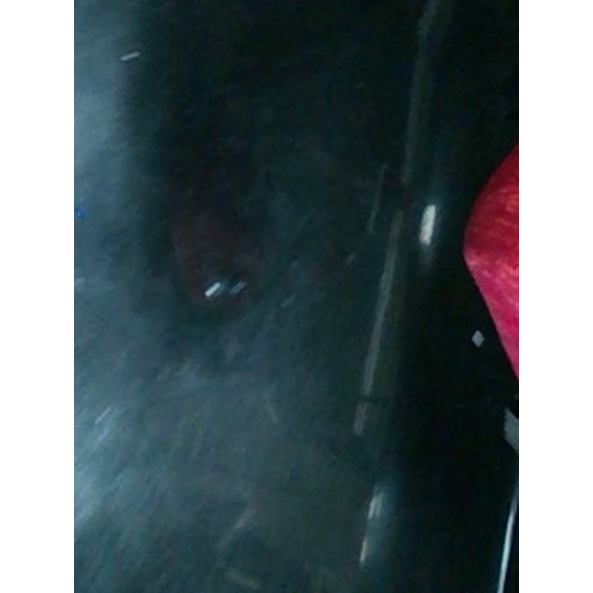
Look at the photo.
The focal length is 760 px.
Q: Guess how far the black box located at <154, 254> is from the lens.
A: about 0.211 meters
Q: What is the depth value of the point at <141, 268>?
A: about 0.210 meters
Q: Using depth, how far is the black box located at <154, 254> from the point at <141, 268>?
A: about 0.005 meters
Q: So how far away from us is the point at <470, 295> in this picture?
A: about 0.252 meters
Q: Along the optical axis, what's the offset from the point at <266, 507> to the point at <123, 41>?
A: about -0.036 meters
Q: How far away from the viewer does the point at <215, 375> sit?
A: about 0.223 meters
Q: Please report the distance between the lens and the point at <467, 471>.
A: about 0.260 meters
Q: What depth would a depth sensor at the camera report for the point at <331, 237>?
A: about 0.231 meters
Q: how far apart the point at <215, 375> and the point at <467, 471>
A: about 0.094 meters
